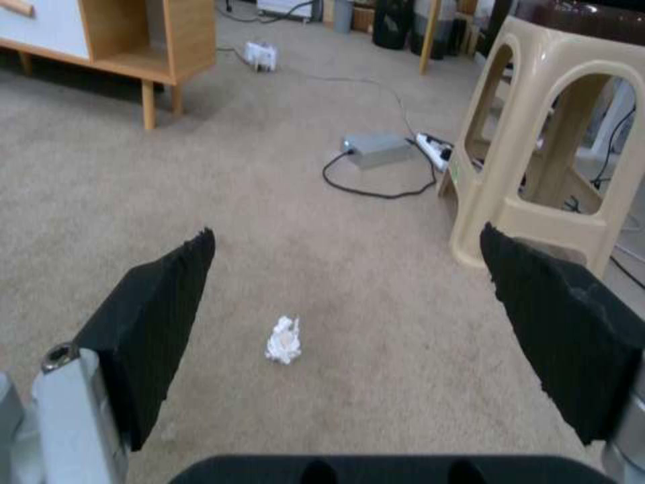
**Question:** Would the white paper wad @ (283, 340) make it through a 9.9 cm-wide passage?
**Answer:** yes

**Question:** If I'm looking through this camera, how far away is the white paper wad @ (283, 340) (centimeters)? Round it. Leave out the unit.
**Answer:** 56

